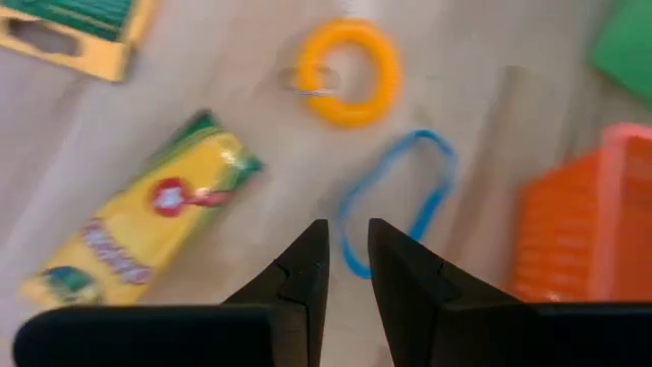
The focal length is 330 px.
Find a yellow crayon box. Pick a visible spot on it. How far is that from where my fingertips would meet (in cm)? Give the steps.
Where the fingertips would meet: pixel (358, 239), depth: about 10.9 cm
Yellow crayon box: pixel (105, 265), depth: about 12.0 cm
Forward = object depth - fingertip depth = 12.0 - 10.9 = 1.1 cm
Right of the fingertips: about -9.1 cm
Down from the fingertips: about 1.2 cm
Distance = sqrt(forward^2 + right^2 + down^2) = sqrt(1.1^2 + (-9.1)^2 + 1.2^2) = 9.2 cm
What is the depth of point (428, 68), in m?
0.17
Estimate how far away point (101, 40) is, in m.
0.14
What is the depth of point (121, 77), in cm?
15.0
